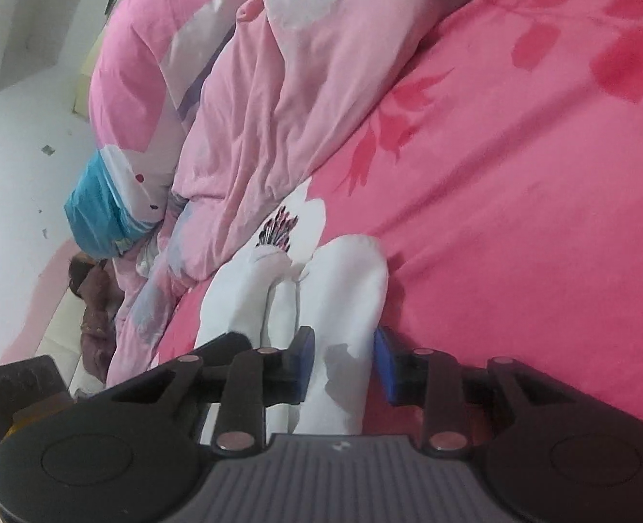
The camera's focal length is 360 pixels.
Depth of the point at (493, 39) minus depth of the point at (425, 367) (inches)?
approximately 4.4 inches
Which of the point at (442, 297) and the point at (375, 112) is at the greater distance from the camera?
the point at (375, 112)
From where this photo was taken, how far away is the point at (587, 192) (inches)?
approximately 4.0 inches
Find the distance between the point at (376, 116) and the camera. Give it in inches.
approximately 12.3 inches
